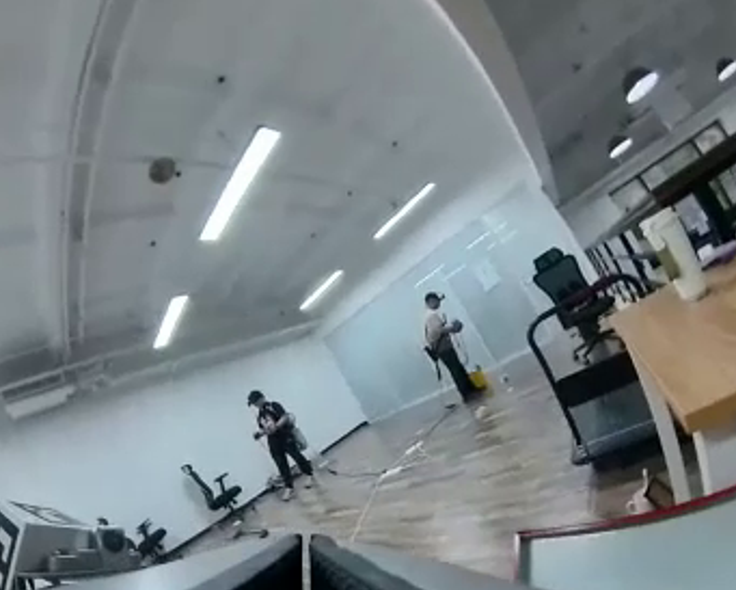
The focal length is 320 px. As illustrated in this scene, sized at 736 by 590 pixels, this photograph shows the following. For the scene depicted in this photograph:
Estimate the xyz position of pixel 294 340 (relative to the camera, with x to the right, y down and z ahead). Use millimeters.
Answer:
(-1522, 922, 6654)

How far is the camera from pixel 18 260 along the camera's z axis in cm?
207.9

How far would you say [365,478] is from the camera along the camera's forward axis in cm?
310.3

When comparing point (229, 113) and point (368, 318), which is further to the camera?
point (368, 318)

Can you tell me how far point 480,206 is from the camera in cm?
565.2

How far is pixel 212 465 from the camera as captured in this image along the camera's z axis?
4.25 meters

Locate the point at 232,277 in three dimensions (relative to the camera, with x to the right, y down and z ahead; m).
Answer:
(-2.200, -0.347, 5.119)

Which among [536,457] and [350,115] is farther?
[350,115]

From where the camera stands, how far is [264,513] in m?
3.47

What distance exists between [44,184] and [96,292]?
6.136 feet

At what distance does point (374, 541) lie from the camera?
1716mm

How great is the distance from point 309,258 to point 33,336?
466.6cm

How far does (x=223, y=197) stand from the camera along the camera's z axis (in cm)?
259.6

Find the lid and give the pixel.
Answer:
[668, 573]

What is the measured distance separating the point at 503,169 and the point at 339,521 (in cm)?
562.7

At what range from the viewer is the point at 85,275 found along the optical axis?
9.689 ft

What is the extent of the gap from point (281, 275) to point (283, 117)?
327.6 cm

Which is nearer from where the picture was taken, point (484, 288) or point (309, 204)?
point (309, 204)
